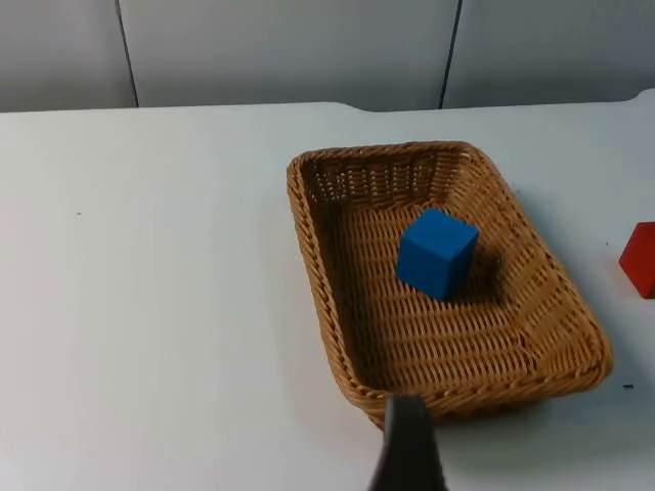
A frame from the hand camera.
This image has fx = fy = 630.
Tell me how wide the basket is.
about 198 mm
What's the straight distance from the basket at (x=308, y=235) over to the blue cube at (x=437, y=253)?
about 107 mm
